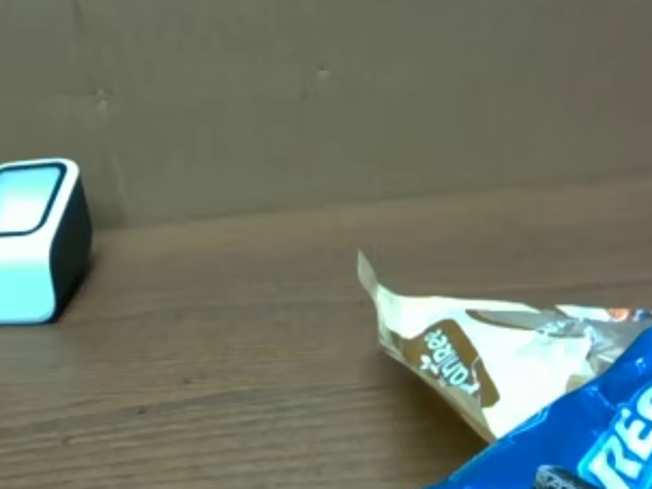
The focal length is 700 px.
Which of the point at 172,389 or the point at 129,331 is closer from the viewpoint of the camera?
the point at 172,389

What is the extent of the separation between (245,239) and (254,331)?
14.2cm

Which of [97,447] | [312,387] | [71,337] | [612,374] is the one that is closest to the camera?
[612,374]

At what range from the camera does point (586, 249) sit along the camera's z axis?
0.533 meters

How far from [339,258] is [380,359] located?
131mm

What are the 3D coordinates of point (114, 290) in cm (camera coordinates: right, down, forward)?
(-16.5, 3.6, 52.7)

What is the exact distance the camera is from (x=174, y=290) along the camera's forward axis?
520 mm

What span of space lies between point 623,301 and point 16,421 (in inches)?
14.89

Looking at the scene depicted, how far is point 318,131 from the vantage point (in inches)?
24.21

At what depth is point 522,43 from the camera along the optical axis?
0.596 metres

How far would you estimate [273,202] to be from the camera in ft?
2.101

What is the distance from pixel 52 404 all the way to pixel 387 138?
36.1cm

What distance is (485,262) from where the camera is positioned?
0.524 metres

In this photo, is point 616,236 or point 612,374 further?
point 616,236

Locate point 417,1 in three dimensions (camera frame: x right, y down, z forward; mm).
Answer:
(68, -192, 576)

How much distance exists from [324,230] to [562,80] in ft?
0.739

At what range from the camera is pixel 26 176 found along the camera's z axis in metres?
0.528

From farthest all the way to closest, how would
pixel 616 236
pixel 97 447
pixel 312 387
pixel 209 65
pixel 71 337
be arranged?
pixel 209 65 > pixel 616 236 > pixel 71 337 > pixel 312 387 > pixel 97 447

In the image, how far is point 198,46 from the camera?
577mm

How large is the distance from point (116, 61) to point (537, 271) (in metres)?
0.370

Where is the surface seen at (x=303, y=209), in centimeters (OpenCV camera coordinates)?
(-2.3, -3.2, 63.6)

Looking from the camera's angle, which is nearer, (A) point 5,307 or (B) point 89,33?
(A) point 5,307

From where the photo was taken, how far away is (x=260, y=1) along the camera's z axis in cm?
56.6
